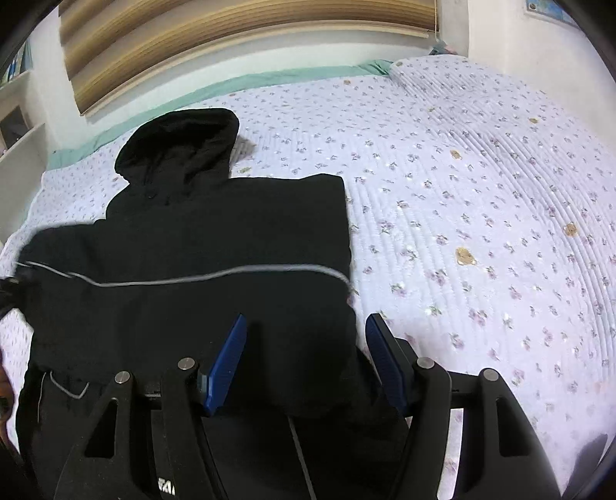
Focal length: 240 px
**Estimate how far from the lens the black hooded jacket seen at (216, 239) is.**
208 mm.

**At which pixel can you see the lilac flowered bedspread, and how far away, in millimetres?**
(481, 192), 256 mm

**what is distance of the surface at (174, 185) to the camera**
282 mm.

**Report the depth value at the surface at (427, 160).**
305 mm.

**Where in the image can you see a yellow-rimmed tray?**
No yellow-rimmed tray in view.

